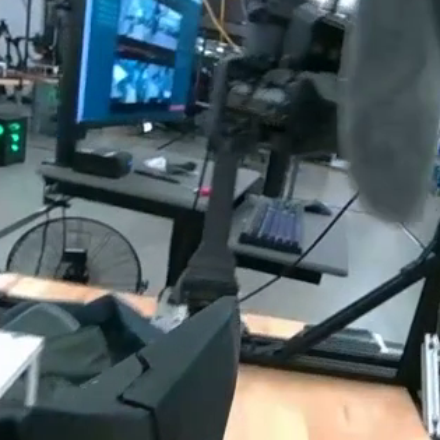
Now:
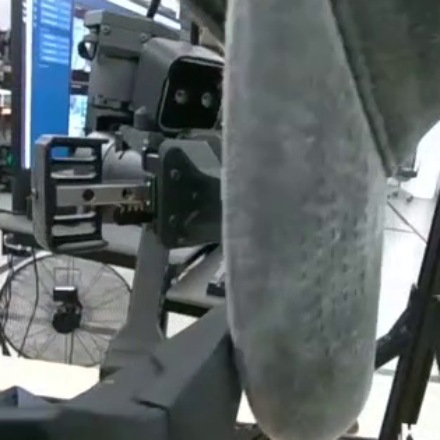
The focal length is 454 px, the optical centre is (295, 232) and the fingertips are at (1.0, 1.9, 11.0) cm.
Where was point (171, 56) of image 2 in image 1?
[312, 18]
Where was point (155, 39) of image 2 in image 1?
[300, 6]
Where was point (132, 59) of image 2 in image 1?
[282, 22]
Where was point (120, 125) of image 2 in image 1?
[267, 70]
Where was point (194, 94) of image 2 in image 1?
[325, 48]
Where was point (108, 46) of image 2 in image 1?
[269, 13]
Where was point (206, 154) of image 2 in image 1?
[329, 85]
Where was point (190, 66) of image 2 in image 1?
[325, 26]
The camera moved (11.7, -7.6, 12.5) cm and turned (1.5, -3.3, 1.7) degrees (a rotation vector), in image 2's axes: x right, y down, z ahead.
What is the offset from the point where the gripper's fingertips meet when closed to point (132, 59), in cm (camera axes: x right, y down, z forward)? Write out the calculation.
Same point in image 1: (282, 22)
Lens distortion: small
With the camera's turn undone = (282, 22) rotated by (-1.5, 3.3, -1.7) degrees = (302, 36)
Shift in x = 302 - 132 = 170 px
Pixels from centre = 302 - 295 = 7 px
Depth = (focal length × move right - pixels from centre × move ahead) / shift = (454 × 11.7 - 7 × 12.5) / 170 = (5311.8 - 87.5) / 170 = 5224.3 / 170 = 30.7 cm
Right of the camera ≈ -11.2 cm
Down from the camera ≈ -11.8 cm
Offset = (right, down, depth) - fingertips = (-11.2, -11.8, 30.7) - (1.0, 1.9, 11.0) = (-12.2, -13.7, 19.7) cm
Would the fingertips close on that exact spot? no
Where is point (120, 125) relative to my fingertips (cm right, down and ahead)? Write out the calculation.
Same point in image 1: (267, 70)
Lens distortion: small
With the camera's turn undone = (267, 70) rotated by (-1.5, 3.3, -1.7) degrees = (289, 84)
Shift in x = 289 - 120 = 169 px
Pixels from centre = 289 - 295 = -6 px
Depth = (focal length × move right - pixels from centre × move ahead) / shift = (454 × 11.7 - (-6) × 12.5) / 169 = (5311.8 - (-75)) / 169 = 5386.8 / 169 = 31.9 cm
Right of the camera = (x - centre x) × depth / focal length = (120 - 295) × 31.9 / 454 = -12.3 cm
Down from the camera = (y - centre y) × depth / focal length = (125 - 232) × 31.9 / 454 = -7.5 cm
Offset = (right, down, depth) - fingertips = (-12.3, -7.5, 31.9) - (1.0, 1.9, 11.0) = (-13.3, -9.4, 20.9) cm
Would the fingertips close on that exact spot? no
